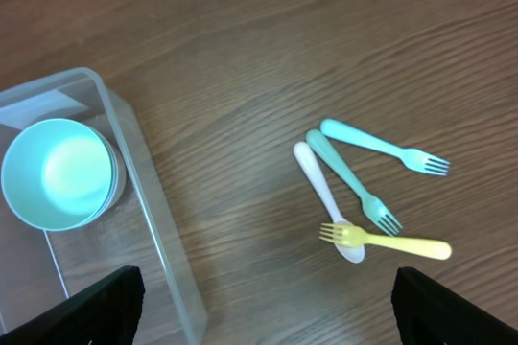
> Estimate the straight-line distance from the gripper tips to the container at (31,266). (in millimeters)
387 mm.
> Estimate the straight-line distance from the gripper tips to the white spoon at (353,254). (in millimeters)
301 mm.
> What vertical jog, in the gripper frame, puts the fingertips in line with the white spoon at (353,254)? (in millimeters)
Down: 172 mm.
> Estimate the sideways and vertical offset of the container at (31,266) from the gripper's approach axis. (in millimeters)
Left: 272 mm, then down: 181 mm.
